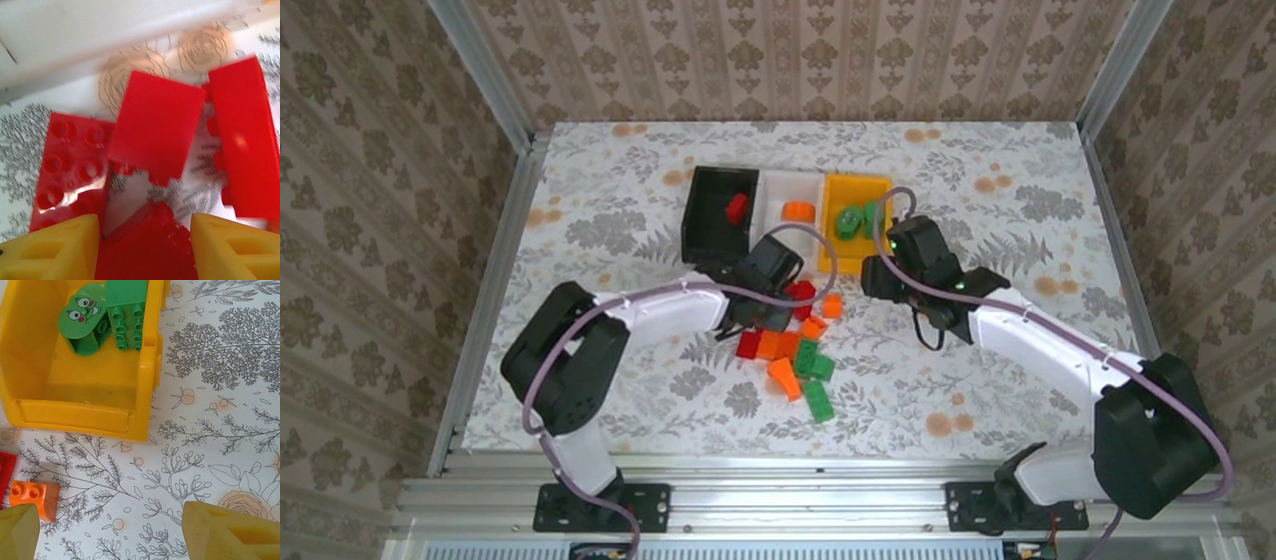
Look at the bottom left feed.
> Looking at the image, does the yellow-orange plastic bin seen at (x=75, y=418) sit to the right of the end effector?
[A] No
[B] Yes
A
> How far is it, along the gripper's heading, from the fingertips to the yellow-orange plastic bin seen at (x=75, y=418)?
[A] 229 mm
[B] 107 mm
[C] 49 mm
B
